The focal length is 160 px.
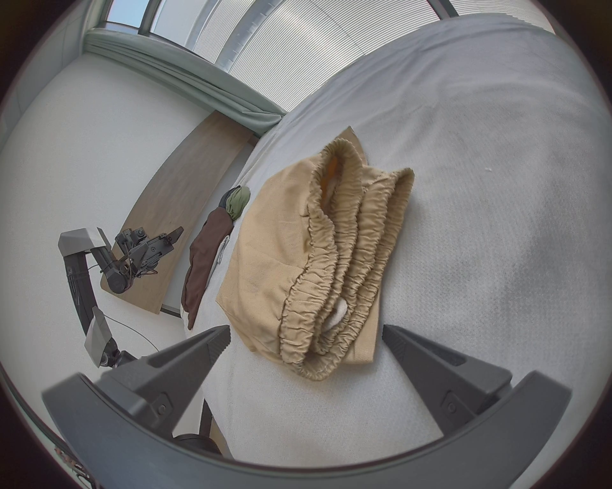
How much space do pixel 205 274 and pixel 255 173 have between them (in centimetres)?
41.7

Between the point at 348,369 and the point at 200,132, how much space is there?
1482mm

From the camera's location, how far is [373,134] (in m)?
0.17

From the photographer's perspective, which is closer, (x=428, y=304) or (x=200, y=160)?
(x=428, y=304)

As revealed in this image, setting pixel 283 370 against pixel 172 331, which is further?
pixel 172 331

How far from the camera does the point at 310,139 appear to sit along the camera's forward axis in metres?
0.33

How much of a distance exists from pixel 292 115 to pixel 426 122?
93.5 cm

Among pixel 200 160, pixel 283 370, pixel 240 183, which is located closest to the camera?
pixel 283 370

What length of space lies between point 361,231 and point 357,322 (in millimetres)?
56

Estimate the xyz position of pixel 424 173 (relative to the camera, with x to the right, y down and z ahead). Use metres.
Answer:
(0.092, -0.055, 0.104)

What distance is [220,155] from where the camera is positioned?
1038mm

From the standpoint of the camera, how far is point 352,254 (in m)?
0.10

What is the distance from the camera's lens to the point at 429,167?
0.337 ft

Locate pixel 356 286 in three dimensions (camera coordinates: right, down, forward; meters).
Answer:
(0.031, 0.025, 0.097)

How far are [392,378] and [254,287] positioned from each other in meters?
0.11

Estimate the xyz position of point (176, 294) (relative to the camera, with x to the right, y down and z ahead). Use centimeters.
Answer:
(-75.1, 28.9, 79.7)

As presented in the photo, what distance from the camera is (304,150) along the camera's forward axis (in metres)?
0.32

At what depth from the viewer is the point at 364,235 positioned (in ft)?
0.33

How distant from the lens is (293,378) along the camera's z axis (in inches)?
4.51

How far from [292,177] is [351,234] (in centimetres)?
11.5

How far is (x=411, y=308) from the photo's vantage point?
3.17 inches

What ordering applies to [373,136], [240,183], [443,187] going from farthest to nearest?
[240,183] > [373,136] > [443,187]
